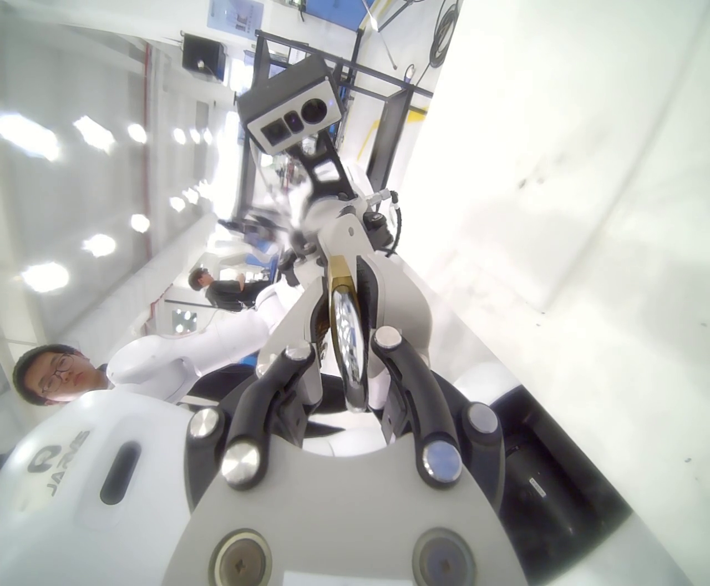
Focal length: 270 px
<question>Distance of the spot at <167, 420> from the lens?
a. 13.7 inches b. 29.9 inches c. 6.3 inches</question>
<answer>a.</answer>
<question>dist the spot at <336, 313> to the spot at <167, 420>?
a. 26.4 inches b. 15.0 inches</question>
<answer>b.</answer>
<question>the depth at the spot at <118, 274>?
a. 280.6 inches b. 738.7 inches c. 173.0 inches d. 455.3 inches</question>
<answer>c.</answer>
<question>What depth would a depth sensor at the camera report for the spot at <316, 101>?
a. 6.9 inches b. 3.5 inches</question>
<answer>a.</answer>
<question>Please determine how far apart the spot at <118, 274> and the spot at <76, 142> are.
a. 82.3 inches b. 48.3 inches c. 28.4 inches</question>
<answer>a.</answer>
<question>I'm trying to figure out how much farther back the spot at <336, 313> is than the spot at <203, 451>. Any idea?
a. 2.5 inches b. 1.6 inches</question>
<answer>b.</answer>
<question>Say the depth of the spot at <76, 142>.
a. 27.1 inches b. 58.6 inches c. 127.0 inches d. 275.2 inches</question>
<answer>c.</answer>
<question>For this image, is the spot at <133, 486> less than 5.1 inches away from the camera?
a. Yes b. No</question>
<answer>b.</answer>
